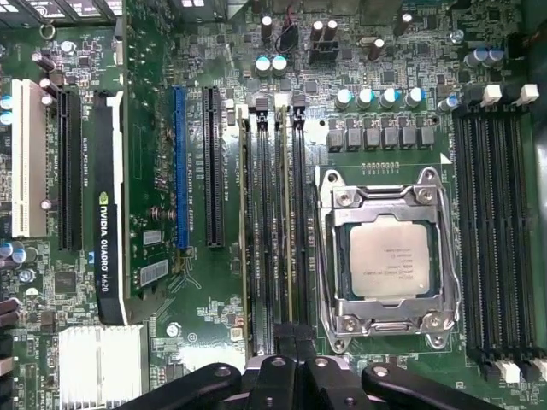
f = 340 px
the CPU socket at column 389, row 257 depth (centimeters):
18.5
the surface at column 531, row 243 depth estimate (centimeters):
19.2
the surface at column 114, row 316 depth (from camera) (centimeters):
12.4
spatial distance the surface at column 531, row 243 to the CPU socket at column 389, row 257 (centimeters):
8.5
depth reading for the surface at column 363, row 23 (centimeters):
19.8
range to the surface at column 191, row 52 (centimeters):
19.8
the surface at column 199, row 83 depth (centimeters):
19.7
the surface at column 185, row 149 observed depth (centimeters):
19.3
